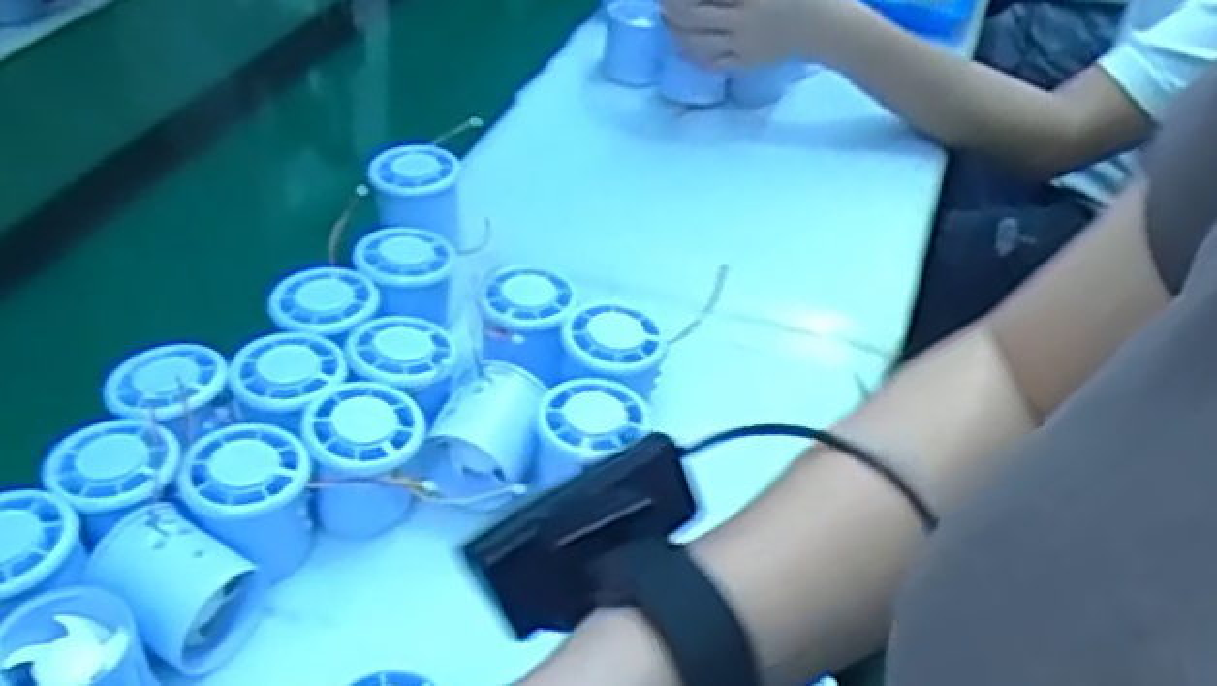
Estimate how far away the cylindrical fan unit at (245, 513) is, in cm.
54.2
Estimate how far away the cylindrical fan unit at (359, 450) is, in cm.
56.7
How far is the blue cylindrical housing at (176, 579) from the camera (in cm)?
50.5
